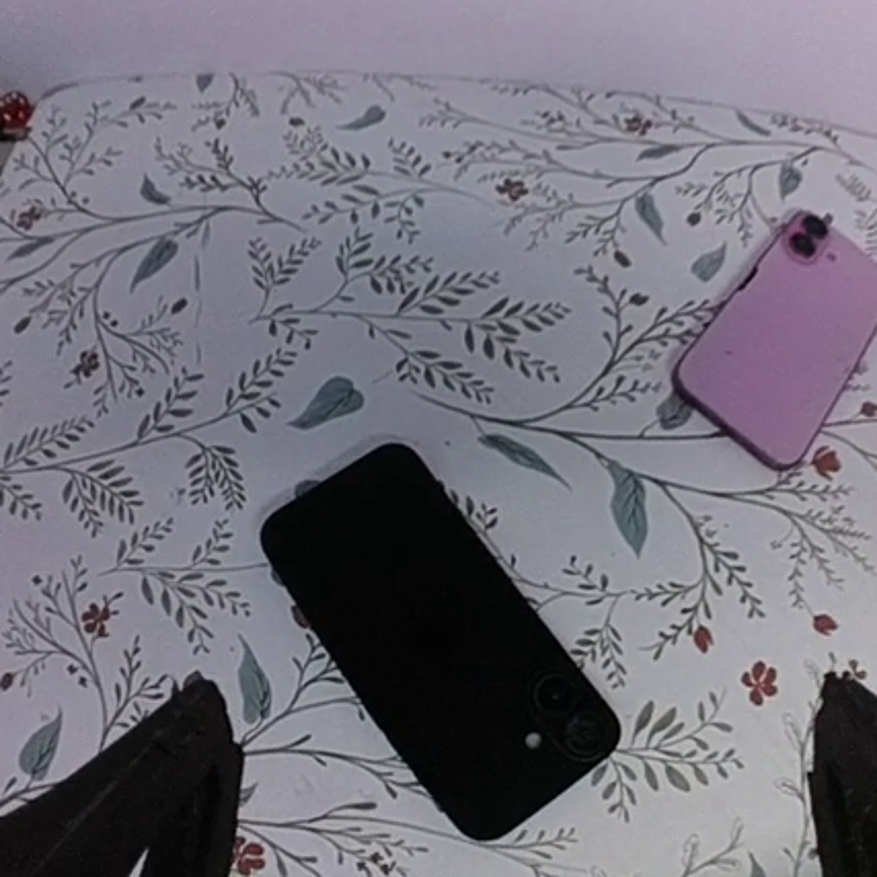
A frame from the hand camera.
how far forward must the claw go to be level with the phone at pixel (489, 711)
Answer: The phone at pixel (489, 711) lies ahead of the gripper tips, along the gripper axis, by 9.5 cm.
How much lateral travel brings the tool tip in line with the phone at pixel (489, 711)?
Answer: For the fingers to line up with the phone at pixel (489, 711), the hand should shift 1.2 cm left.
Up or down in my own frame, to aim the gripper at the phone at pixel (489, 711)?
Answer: In the gripper frame, the vertical direction toward the phone at pixel (489, 711) is down.
